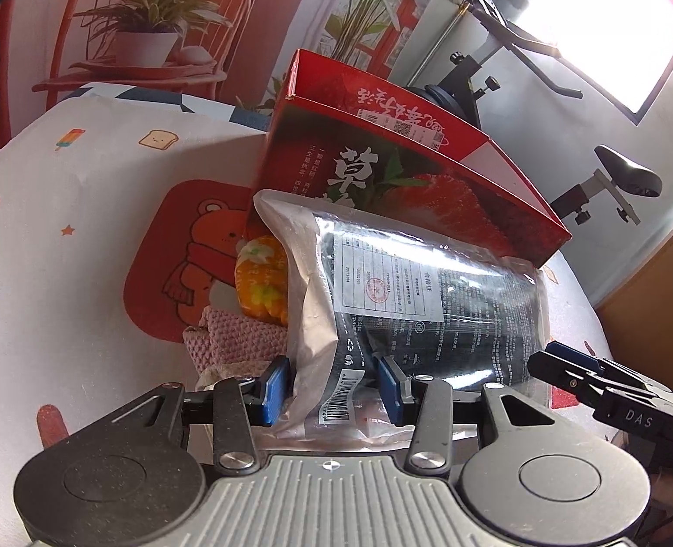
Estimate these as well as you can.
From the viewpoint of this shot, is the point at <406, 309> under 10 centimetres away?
no
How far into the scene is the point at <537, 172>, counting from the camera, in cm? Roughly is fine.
105
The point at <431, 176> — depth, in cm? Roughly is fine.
23
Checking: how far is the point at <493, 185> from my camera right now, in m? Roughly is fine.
0.24
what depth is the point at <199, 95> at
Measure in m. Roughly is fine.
0.66
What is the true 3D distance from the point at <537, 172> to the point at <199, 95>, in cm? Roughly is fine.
118
